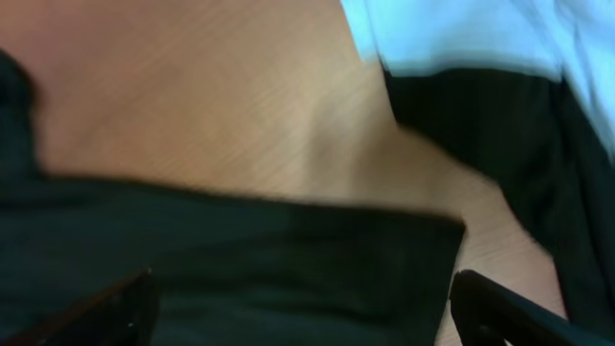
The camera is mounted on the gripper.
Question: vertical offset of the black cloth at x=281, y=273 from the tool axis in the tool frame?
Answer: down 0.119m

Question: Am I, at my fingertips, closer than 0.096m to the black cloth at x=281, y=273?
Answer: no

